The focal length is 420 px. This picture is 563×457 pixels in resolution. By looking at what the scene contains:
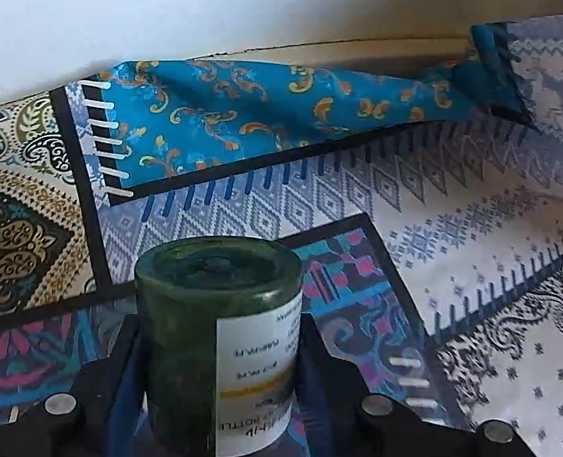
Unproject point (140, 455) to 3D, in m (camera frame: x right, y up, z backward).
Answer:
(-0.048, -0.082, -0.126)

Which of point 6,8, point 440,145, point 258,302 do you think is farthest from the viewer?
point 440,145

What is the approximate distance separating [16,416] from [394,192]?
0.631ft

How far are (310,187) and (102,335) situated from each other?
0.111 m

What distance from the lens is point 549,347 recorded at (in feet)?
0.562

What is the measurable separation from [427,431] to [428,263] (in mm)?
121

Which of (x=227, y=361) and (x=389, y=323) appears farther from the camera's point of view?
(x=389, y=323)

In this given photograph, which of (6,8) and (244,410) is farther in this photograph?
(6,8)

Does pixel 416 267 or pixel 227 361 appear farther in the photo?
pixel 416 267

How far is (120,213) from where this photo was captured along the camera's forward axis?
6.65 inches

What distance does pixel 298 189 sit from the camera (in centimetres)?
19.0

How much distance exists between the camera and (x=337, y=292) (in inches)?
6.64

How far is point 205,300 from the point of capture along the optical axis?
79 mm

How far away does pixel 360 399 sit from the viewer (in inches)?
3.12

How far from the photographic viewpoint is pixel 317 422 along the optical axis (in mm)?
81

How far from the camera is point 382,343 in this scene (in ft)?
0.526

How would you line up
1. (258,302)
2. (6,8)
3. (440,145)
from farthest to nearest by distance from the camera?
1. (440,145)
2. (6,8)
3. (258,302)

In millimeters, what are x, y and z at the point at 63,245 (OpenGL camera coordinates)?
(-90, -7, -157)

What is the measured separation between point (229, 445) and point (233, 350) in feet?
0.087

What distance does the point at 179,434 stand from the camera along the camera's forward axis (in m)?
0.087

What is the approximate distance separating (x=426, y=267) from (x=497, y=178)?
3.18 inches

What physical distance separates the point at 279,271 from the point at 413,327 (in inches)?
3.86

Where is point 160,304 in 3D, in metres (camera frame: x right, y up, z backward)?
(-0.025, -0.016, -0.082)
